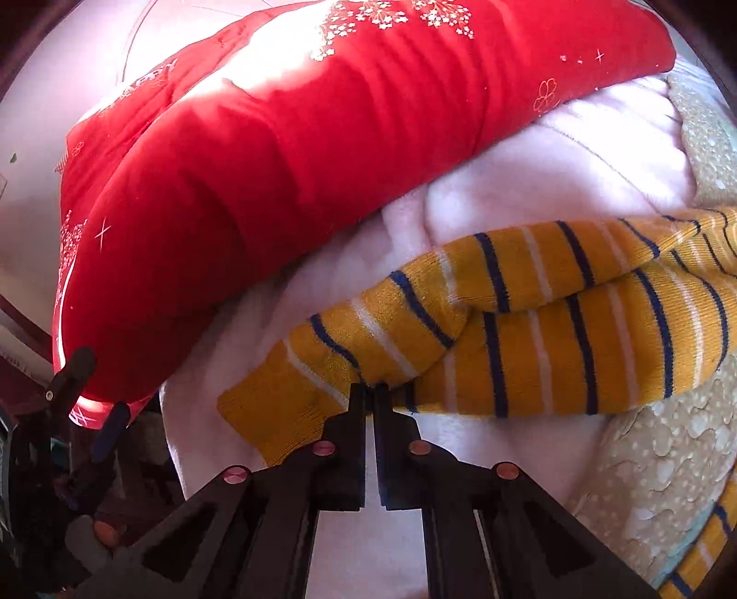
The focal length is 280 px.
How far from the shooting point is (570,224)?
100 mm

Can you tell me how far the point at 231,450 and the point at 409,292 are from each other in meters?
0.142

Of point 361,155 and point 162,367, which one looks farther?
point 162,367

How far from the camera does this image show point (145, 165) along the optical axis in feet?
0.358

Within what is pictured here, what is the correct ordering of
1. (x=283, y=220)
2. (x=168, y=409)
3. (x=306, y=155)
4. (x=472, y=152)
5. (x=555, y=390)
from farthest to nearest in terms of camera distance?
(x=168, y=409)
(x=472, y=152)
(x=283, y=220)
(x=306, y=155)
(x=555, y=390)

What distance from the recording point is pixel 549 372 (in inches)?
3.76

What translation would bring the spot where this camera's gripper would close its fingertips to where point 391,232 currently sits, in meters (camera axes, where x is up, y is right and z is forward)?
(0.089, 0.016, 0.040)

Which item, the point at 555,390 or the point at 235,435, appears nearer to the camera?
the point at 555,390

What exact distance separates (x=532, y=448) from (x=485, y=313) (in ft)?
0.212

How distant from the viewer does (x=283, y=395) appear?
12.4 cm

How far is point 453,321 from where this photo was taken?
11.4cm

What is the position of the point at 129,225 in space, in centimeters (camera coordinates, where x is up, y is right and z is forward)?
(5.2, -13.2, 11.2)

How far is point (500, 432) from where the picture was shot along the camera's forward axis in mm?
104

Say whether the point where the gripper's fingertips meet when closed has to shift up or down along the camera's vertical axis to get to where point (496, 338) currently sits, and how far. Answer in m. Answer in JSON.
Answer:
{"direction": "up", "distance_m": 0.027}

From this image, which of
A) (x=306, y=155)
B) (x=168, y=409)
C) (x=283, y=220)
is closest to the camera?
(x=306, y=155)

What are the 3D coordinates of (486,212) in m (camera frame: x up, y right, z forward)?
(0.065, 0.076, 0.155)

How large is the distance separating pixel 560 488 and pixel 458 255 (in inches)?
4.42

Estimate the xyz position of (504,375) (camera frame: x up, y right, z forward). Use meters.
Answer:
(-0.024, 0.058, 0.104)

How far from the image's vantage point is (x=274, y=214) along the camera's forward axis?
13.7 centimetres

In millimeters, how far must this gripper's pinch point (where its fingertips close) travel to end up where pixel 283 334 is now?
79

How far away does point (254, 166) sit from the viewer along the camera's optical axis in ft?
0.384

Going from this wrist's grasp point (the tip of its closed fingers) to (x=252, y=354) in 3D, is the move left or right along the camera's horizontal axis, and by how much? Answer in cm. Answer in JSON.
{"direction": "left", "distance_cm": 7.7}

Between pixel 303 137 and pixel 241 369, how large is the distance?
14.7cm

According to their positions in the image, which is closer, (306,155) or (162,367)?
(306,155)

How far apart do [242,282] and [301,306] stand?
0.042 meters

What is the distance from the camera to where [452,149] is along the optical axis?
148mm
